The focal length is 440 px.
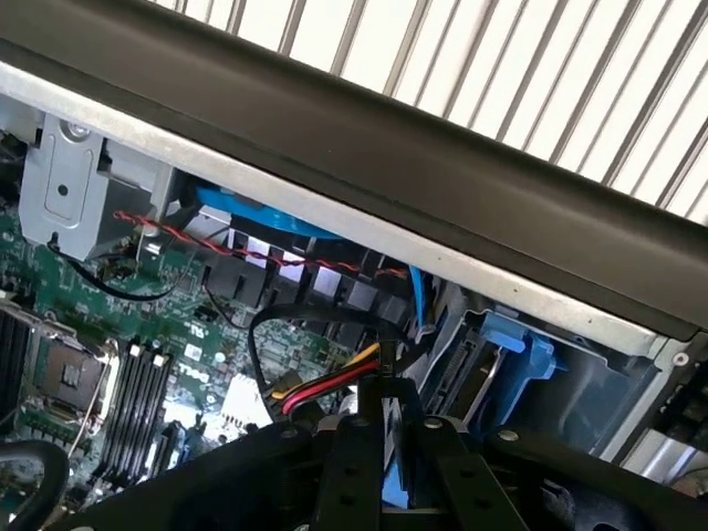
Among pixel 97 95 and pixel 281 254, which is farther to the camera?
pixel 281 254

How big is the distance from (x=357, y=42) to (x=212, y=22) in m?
0.104

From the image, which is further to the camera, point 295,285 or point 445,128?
point 295,285

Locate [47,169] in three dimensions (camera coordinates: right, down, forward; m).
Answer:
(-0.169, -0.055, 0.237)

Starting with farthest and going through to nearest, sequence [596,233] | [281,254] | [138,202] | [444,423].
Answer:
[138,202], [281,254], [596,233], [444,423]

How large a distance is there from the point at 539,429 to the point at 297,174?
174 millimetres

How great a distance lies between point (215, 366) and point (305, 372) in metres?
0.076

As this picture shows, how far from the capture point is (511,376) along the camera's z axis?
0.702 feet

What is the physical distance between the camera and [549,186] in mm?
143

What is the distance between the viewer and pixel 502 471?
97 mm

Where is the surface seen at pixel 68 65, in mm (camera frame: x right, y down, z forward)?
(-101, -72, 152)

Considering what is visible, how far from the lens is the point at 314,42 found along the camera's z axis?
30.0cm

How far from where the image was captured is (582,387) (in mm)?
202

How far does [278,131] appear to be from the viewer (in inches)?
5.74

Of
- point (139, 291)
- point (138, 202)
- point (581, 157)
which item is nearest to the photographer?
point (138, 202)

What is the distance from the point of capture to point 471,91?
0.973ft

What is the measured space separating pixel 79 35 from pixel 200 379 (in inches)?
10.72

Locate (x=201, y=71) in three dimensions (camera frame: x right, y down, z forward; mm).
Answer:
(-51, -67, 145)

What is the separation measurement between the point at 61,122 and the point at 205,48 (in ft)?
0.450

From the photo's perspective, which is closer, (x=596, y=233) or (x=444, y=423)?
(x=444, y=423)

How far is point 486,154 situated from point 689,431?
0.922 ft

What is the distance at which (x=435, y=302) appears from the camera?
0.791 feet

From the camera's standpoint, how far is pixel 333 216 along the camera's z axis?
0.499 feet
